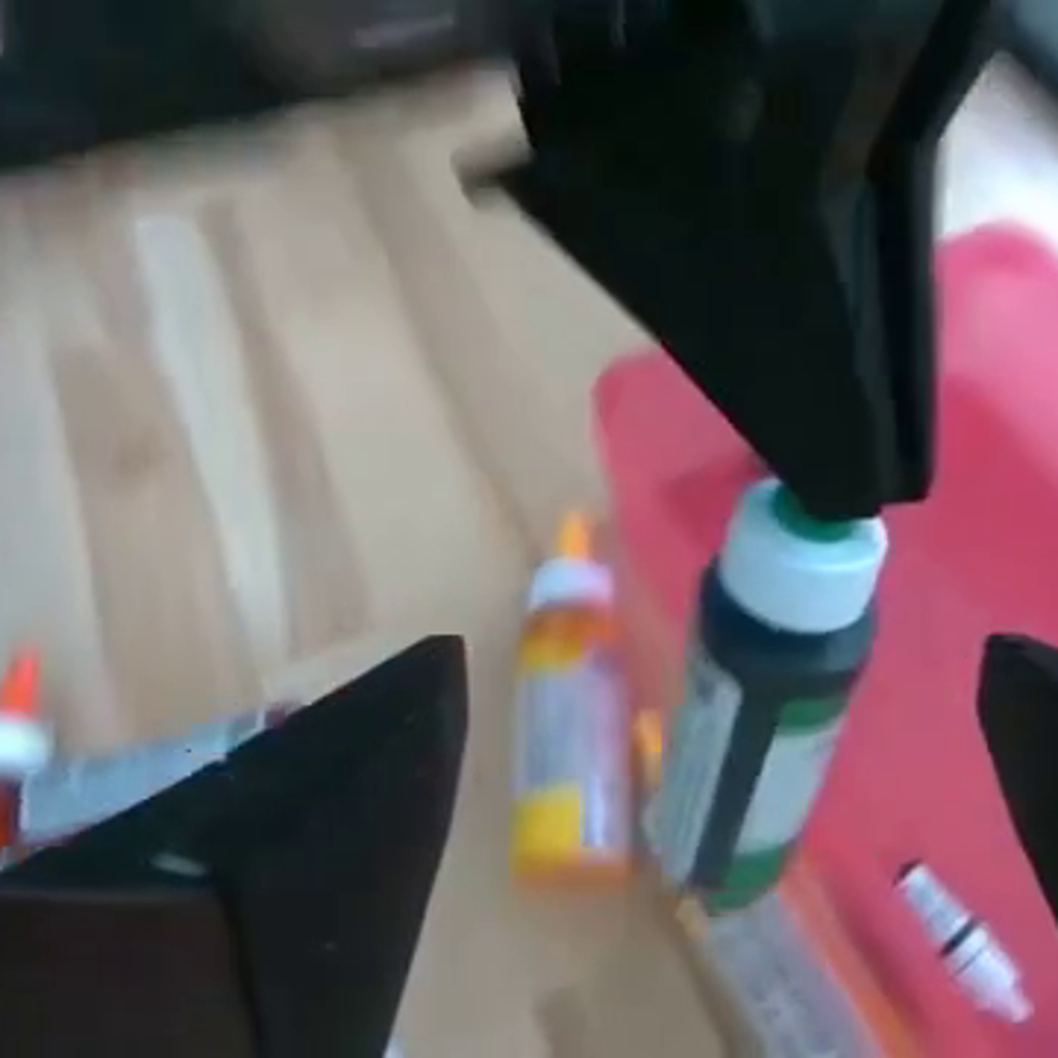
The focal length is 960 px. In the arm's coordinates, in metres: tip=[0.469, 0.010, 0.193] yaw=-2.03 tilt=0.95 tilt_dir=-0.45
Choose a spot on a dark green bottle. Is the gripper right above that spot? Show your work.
Dark green bottle: pixel (768, 721)
Going straight down, the gripper lands at: (699, 976)
Offset right in the image ≈ 0.011 m
Offset up in the image ≈ 0.028 m
Image right, in the arm's axes = (cos(yaw), sin(yaw)) = (cos(-2.03), sin(-2.03)) = (-0.443, -0.896)
Image up, in the arm's axes = (-sin(yaw), cos(yaw)) = (0.896, -0.443)
Move = offset right × image right + offset up × image up = 0.011 × (-0.443, -0.896) + 0.028 × (0.896, -0.443) = (0.020, -0.022) m
New position = tip + move = (0.469, 0.010) + (0.020, -0.022) = (0.489, -0.012) m
Distance to move = √(0.020² + (-0.022)²) = 0.030 m
Lined up (within 0.02 m)? 0.030 ≥ 0.02, so no
